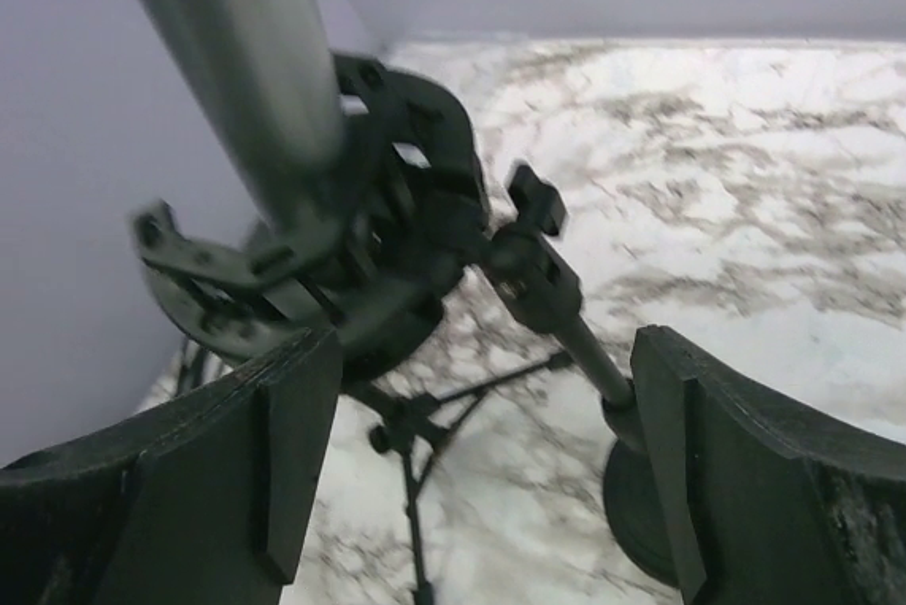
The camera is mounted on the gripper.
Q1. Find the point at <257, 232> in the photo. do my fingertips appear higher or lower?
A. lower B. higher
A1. A

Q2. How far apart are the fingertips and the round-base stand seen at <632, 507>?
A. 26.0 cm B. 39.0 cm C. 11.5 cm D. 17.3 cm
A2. A

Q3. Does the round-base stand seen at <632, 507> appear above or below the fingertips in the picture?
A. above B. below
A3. B

